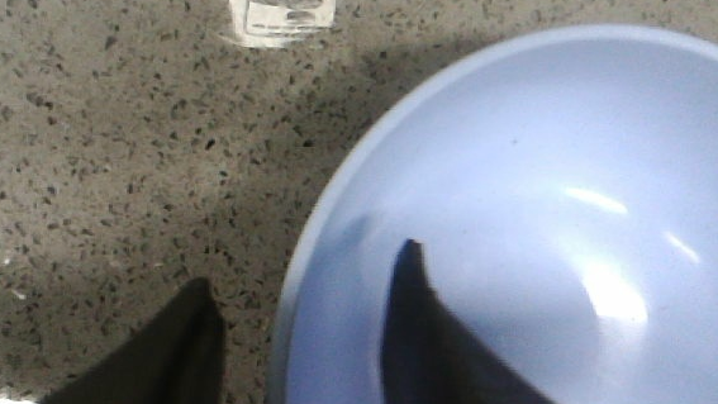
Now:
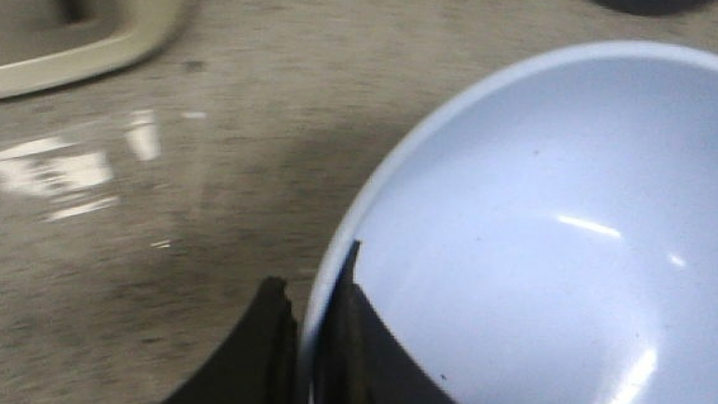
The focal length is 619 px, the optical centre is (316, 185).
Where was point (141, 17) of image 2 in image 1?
out of view
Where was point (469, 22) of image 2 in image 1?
out of view
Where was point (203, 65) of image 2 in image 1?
out of view
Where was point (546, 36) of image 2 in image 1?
out of view
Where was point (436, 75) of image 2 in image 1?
out of view
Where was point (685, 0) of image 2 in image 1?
out of view
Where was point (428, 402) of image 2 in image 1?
on the gripper
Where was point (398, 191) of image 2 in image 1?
moved
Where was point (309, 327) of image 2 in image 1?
on the gripper
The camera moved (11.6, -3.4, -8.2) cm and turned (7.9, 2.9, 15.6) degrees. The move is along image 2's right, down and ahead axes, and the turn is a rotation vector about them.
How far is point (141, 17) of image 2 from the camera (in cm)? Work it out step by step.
Same point in image 1: out of view, so can't triangulate
Estimated depth ≈ 24.0 cm
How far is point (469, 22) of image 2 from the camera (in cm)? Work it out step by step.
Same point in image 1: out of view, so can't triangulate
Estimated depth ≈ 32.0 cm
